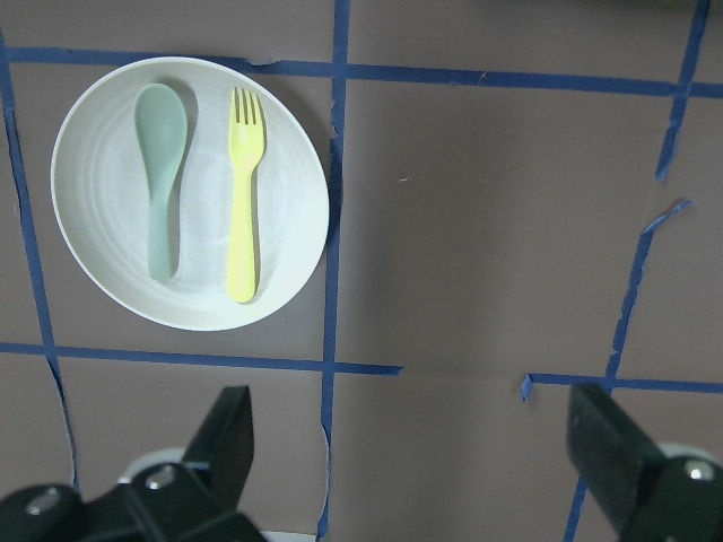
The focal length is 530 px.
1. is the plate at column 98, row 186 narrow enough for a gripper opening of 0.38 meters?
Yep
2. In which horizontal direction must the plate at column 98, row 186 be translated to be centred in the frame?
Right
